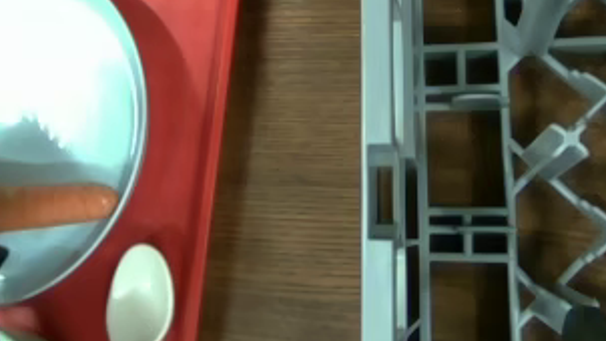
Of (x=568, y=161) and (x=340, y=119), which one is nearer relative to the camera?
(x=568, y=161)

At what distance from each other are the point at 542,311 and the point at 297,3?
6.99 inches

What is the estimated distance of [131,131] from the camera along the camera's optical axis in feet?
1.068

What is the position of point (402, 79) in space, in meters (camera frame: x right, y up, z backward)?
(0.034, 0.031, -0.222)

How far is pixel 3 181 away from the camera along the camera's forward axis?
34.4 cm

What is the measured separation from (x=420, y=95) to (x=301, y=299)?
108mm

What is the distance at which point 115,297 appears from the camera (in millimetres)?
316

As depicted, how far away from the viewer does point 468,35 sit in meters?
0.297

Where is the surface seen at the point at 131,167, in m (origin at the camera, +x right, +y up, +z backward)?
(-0.084, 0.002, -0.318)

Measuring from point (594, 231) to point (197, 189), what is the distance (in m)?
0.175

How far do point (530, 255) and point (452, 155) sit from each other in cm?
5.3

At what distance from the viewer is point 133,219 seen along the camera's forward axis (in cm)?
32.7

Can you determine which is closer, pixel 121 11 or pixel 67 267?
pixel 67 267

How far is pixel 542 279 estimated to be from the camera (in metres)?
0.282

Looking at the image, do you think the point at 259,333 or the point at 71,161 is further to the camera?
the point at 71,161

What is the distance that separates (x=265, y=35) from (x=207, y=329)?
5.73 inches

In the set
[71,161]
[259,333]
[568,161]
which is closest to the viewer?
[568,161]

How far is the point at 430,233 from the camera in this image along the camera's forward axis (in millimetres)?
281

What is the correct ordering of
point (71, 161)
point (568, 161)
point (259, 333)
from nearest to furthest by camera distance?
point (568, 161) < point (259, 333) < point (71, 161)

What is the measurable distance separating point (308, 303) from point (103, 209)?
0.345 ft

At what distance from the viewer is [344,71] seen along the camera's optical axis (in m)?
0.313

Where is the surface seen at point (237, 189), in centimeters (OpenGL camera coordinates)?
(-3.2, -0.9, -31.9)

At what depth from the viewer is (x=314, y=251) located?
1.011 ft
